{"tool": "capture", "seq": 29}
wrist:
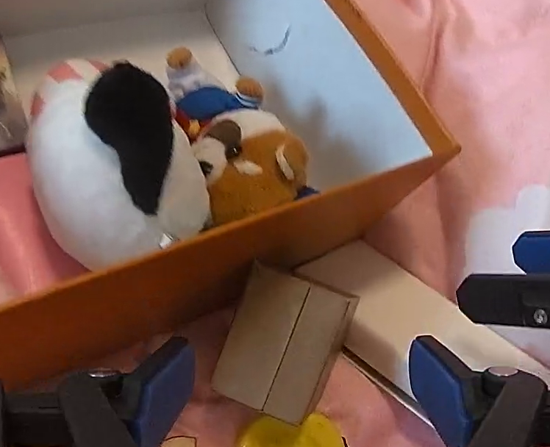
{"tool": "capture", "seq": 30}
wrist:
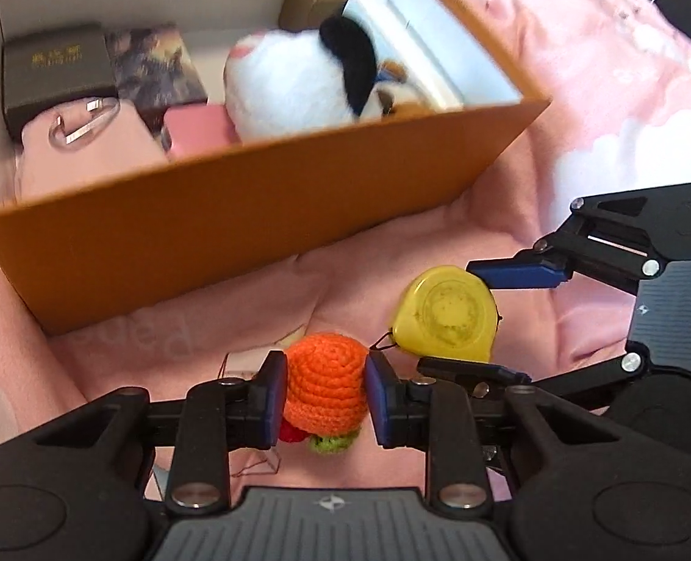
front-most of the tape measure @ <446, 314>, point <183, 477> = point <183, 477>
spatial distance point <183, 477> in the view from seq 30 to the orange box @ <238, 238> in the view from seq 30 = 149mm
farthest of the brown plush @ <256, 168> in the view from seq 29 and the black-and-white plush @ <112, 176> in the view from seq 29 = the brown plush
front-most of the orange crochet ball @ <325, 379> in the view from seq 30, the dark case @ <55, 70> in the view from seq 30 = the orange crochet ball
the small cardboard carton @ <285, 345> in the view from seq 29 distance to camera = 216mm
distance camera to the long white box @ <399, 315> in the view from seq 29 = 260mm
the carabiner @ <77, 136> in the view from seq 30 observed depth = 199mm
